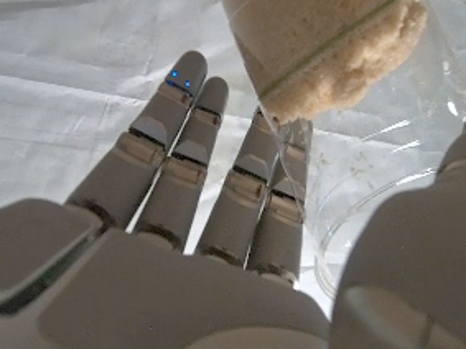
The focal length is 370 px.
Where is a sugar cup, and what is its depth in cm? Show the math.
Pixel: (323, 0)
Endpoints: (261, 102), (448, 46)
Size in pixels = √((448 - 261)² + (102 - 46)²) = 195 px
Physical size ≈ 5.8 cm
Distance from the camera = focal length · physical size / size in pixels = 370 · 5.8 / 195 = 11.0 cm
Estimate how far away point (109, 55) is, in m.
0.45
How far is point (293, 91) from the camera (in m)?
0.11
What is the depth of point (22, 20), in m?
0.40
